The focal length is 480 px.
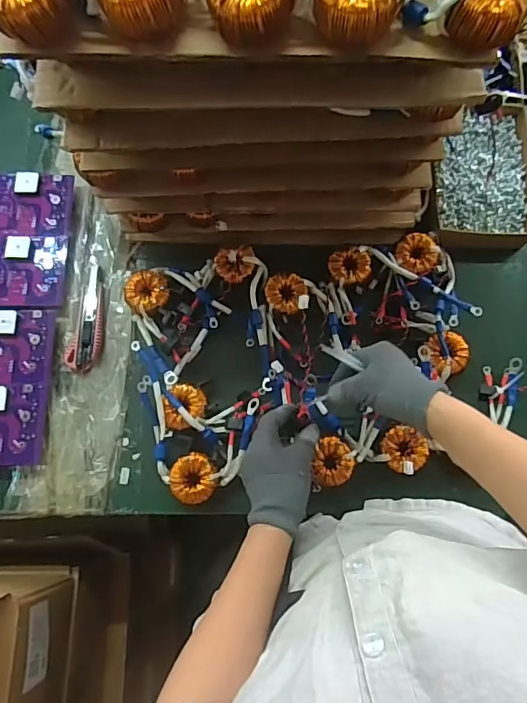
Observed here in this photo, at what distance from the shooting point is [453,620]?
282mm

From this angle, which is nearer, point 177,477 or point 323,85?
point 323,85

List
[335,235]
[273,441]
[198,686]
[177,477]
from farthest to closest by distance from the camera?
[335,235]
[177,477]
[273,441]
[198,686]

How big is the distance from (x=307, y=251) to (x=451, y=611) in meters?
0.524

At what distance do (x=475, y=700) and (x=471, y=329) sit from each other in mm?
509

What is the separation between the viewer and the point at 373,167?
1.716 ft

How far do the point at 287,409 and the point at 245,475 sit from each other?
0.087 meters

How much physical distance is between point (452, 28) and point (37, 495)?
65.7 centimetres

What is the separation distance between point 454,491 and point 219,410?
328 millimetres

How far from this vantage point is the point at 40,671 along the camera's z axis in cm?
59.3

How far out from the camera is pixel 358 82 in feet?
1.374

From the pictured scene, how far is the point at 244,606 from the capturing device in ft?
1.445

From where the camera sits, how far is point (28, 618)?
1.888 feet

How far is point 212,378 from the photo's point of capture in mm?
640

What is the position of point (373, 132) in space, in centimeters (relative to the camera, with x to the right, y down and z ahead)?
(11.0, -21.8, 46.4)

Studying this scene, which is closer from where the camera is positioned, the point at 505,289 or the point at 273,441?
the point at 273,441

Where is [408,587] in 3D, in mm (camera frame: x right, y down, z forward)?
(95, 155, 312)

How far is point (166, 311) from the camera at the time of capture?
65.0 centimetres

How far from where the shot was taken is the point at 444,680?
0.830ft

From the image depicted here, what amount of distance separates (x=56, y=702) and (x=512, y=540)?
23.98 inches

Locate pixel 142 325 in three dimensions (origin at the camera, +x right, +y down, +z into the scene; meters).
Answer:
(-0.160, -0.035, 0.642)

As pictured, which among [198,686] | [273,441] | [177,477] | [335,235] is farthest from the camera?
[335,235]

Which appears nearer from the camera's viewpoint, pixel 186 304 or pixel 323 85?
pixel 323 85
